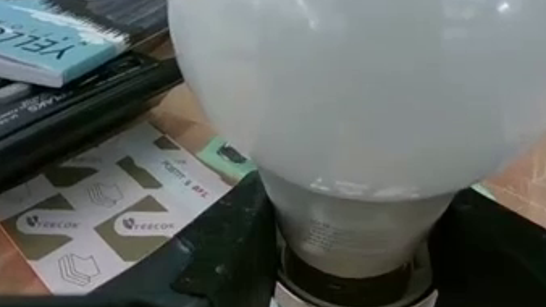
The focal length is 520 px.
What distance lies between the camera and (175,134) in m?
0.244

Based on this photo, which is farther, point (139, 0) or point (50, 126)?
point (139, 0)

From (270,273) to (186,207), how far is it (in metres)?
0.118

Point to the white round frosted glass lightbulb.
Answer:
(390, 37)

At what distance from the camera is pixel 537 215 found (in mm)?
218

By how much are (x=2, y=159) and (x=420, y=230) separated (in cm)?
16.4

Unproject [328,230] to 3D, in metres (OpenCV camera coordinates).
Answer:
(0.008, 0.011, 0.076)

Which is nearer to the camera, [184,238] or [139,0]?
[184,238]

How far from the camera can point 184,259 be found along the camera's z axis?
6.9 cm

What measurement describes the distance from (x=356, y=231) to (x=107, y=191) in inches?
6.23

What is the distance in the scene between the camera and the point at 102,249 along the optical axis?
19.2 cm

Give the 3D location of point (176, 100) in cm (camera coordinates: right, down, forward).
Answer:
(-4.9, -2.7, 26.7)

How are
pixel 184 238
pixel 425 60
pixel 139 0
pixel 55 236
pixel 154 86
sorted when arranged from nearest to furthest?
pixel 425 60 → pixel 184 238 → pixel 55 236 → pixel 154 86 → pixel 139 0

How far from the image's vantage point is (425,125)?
5.6 cm

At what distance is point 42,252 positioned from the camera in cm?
19.0

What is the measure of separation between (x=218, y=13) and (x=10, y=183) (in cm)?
18.5

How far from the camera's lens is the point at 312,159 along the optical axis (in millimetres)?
62

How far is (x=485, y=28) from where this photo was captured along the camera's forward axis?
52mm
